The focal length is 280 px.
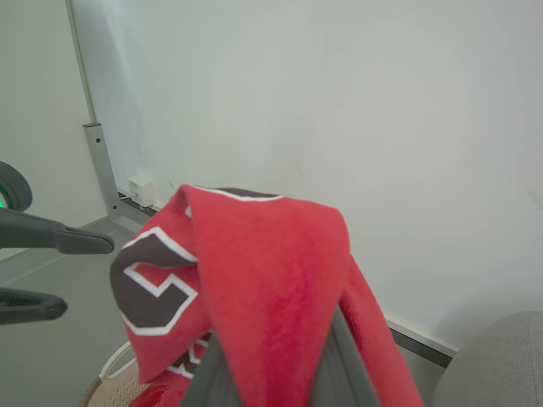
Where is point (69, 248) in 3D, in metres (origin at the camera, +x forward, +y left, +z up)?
(0.164, 0.120, -0.027)

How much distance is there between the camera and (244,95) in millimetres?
649

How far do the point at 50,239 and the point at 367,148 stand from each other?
19.60 inches

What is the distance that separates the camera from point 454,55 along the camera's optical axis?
15.77 inches

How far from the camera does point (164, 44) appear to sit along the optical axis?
2.412 ft

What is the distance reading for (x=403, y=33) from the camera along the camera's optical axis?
1.413ft

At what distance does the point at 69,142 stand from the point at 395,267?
3.008 ft

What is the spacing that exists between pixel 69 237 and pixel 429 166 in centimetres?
51.1

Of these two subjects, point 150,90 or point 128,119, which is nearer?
point 150,90

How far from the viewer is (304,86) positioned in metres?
0.559

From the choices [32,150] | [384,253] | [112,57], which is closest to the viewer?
[384,253]

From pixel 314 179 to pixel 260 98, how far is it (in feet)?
0.706

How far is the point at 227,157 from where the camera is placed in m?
0.751

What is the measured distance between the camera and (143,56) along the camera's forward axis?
2.624ft

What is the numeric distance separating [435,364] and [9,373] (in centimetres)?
93.8

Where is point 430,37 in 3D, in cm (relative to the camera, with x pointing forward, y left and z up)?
(41.1, -24.1, 25.3)

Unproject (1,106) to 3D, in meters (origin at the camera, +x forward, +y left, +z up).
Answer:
(0.664, 0.637, 0.230)

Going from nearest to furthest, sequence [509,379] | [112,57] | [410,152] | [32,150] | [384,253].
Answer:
1. [509,379]
2. [410,152]
3. [384,253]
4. [32,150]
5. [112,57]

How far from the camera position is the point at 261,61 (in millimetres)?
594

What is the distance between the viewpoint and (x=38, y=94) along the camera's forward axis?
2.344ft

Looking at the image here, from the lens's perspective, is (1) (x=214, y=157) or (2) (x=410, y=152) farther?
(1) (x=214, y=157)

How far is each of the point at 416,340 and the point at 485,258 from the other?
10.40 inches

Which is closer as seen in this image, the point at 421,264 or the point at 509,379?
the point at 509,379
